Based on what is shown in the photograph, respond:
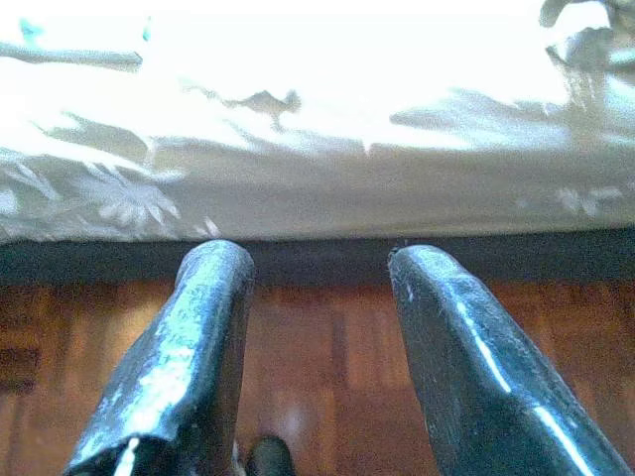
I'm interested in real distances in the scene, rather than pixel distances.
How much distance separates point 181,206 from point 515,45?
0.356 meters

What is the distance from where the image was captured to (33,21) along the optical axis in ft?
1.185

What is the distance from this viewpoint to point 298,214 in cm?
42.4

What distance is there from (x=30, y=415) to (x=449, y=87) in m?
0.823

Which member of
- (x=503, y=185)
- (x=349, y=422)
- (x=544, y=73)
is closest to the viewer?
(x=544, y=73)

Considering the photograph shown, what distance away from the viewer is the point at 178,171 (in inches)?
14.90

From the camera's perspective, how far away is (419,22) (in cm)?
36.2

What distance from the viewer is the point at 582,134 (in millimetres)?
357

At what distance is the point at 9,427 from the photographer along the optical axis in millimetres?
676

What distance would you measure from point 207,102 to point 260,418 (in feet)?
1.774

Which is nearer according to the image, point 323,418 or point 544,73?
point 544,73

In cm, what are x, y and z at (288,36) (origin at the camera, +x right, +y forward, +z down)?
(-2.7, 35.5, -18.0)

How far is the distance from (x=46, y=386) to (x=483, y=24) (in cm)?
84.6

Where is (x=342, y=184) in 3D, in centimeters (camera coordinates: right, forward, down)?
(2.4, 39.0, -5.0)

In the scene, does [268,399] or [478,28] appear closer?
[478,28]

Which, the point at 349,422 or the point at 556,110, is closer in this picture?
the point at 556,110

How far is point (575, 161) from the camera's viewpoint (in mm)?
373

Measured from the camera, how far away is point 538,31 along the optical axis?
13.71 inches

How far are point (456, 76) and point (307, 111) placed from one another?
13.6 cm

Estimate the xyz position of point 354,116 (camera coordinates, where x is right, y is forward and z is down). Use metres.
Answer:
(0.032, 0.353, -0.107)

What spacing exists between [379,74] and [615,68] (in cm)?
20.3

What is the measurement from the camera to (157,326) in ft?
0.206

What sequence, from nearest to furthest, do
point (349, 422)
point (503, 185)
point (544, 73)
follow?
point (544, 73) < point (503, 185) < point (349, 422)
